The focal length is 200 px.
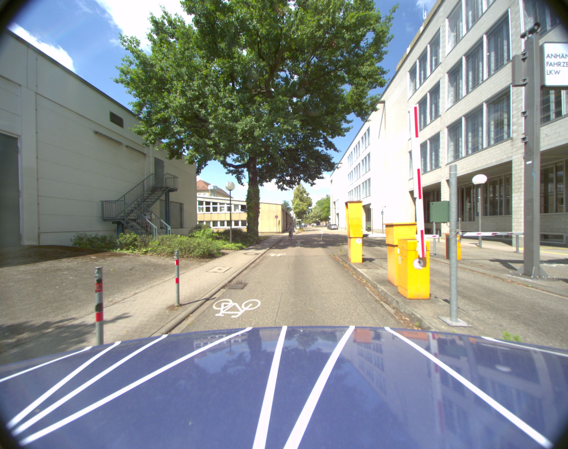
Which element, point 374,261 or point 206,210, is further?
point 206,210

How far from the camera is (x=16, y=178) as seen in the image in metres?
7.56

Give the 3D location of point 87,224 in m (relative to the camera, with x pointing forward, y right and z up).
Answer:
(10.12, -10.00, 0.13)

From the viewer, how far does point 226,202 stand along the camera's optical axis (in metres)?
33.3

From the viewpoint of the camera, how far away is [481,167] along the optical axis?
499 inches

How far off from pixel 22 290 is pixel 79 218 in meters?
7.40

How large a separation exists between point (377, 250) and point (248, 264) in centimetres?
678

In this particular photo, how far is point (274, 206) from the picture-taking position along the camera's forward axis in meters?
32.6

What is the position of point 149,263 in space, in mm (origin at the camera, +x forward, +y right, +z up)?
(7119, -4852, -1312)

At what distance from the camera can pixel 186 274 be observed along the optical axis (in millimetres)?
6286

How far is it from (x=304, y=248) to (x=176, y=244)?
6884 mm

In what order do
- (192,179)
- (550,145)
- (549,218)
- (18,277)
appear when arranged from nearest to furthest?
(18,277), (550,145), (549,218), (192,179)

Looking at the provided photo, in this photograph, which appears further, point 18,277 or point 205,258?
point 205,258

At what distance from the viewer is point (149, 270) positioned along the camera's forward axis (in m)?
6.36

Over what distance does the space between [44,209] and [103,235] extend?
282 cm

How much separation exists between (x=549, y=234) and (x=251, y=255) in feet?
56.8

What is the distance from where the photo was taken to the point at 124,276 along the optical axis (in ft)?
18.6

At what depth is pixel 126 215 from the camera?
10.3 metres

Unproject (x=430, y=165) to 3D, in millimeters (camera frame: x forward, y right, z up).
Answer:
(17742, 12895, 5437)

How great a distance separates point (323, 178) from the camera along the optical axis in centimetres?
1843

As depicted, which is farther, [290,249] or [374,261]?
[290,249]

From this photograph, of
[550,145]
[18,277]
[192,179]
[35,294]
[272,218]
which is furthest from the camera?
[272,218]

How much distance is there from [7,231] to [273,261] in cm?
993
